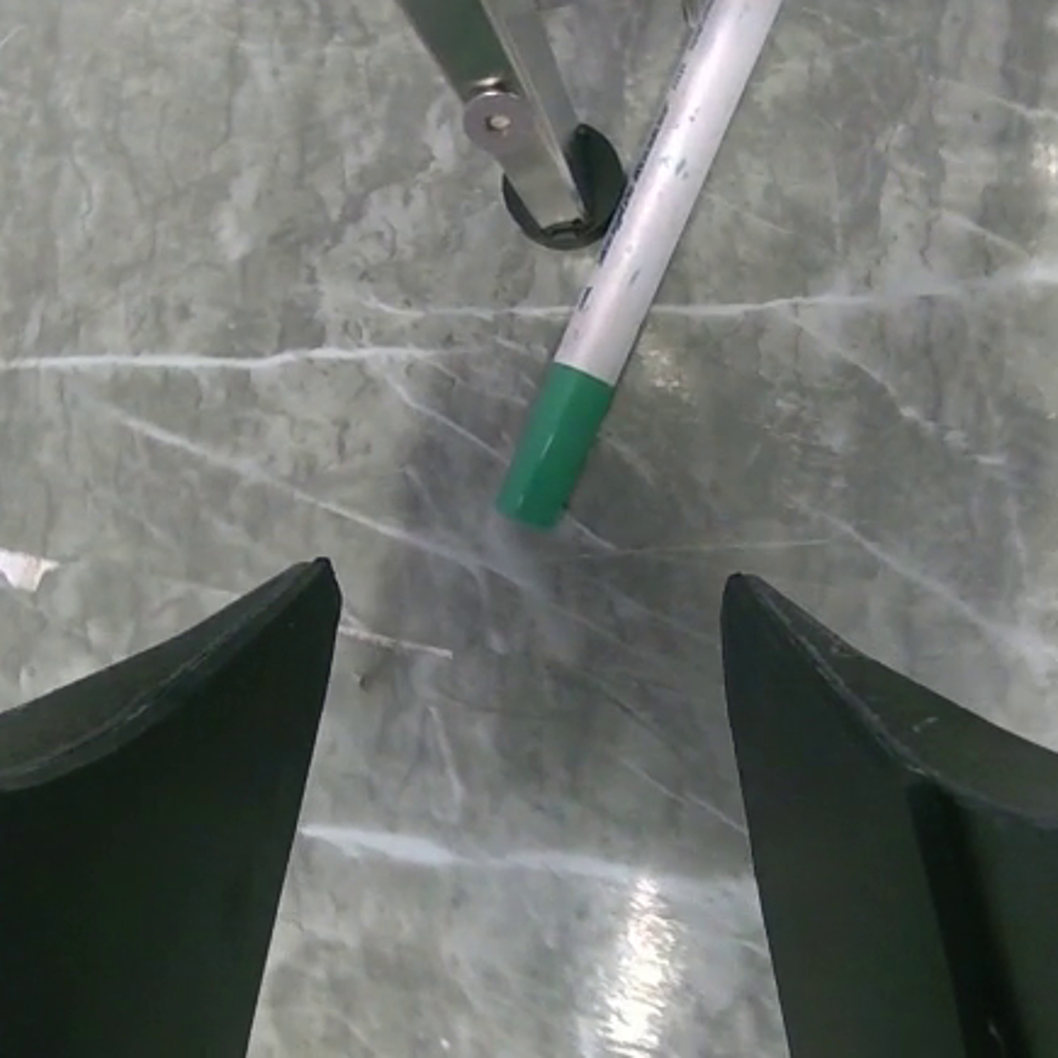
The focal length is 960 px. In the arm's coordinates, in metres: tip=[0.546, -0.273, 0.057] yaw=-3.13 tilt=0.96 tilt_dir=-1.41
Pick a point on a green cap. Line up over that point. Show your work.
Green cap: pixel (572, 402)
Going straight down, the gripper lands at: (576, 583)
Offset right in the picture ≈ 0.001 m
Offset up in the picture ≈ 0.034 m
Picture right, in the arm's axes = (cos(yaw), sin(yaw)) = (cos(-3.13), sin(-3.13)) = (-1.000, -0.012)
Picture up, in the arm's axes = (-sin(yaw), cos(yaw)) = (0.012, -1.000)
Move = offset right · picture right + offset up · picture up = 0.001 · (-1.000, -0.012) + 0.034 · (0.012, -1.000) = (-0.001, -0.034) m
Target = tip + move = (0.546, -0.273) + (-0.001, -0.034) = (0.545, -0.307) m
Distance to move = √((-0.001)² + (-0.034)²) = 0.034 m
Lined up to begin with (within 0.02 m)? 0.034 ≥ 0.02, so no
